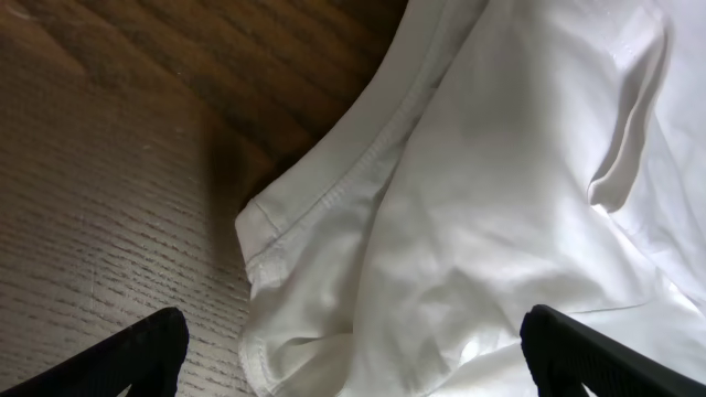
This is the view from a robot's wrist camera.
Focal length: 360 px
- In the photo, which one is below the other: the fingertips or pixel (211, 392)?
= pixel (211, 392)
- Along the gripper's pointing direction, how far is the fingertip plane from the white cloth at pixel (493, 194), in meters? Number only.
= 0.076
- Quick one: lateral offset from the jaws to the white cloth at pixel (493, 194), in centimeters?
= right 6.3
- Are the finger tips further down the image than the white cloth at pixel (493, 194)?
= yes
